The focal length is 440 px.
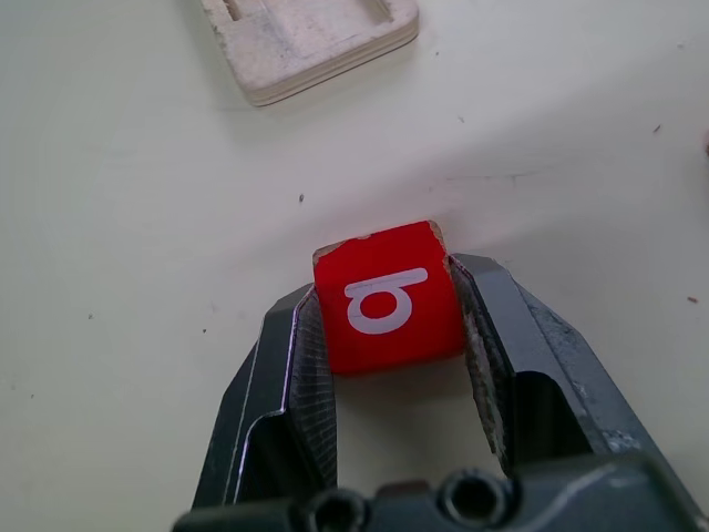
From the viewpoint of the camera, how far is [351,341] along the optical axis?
95 mm

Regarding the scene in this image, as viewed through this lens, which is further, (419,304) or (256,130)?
(256,130)

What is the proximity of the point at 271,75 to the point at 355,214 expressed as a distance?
0.044 m

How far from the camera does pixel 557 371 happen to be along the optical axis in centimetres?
6.1

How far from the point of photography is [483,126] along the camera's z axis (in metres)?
0.119

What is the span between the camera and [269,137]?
0.413 feet

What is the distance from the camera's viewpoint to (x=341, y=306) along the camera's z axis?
98 millimetres

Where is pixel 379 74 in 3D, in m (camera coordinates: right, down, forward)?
(0.009, -0.055, 0.126)

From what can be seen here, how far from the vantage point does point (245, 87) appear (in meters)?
0.121

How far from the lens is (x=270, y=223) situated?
0.120 meters

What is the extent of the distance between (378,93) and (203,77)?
5.4cm

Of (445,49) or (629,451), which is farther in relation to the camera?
(445,49)

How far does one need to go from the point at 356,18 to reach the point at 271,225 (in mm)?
62

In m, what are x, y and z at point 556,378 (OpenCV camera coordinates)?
(0.029, 0.016, 0.061)

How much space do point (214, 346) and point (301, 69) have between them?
78mm

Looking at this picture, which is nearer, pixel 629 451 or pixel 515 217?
pixel 629 451

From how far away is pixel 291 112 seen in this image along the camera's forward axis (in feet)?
0.416

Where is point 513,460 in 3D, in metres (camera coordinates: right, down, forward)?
(0.026, 0.030, 0.068)

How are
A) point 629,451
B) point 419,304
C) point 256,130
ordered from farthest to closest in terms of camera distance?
point 256,130 > point 419,304 > point 629,451

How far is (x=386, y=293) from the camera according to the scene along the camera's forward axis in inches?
3.80

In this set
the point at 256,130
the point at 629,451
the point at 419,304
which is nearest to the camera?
the point at 629,451
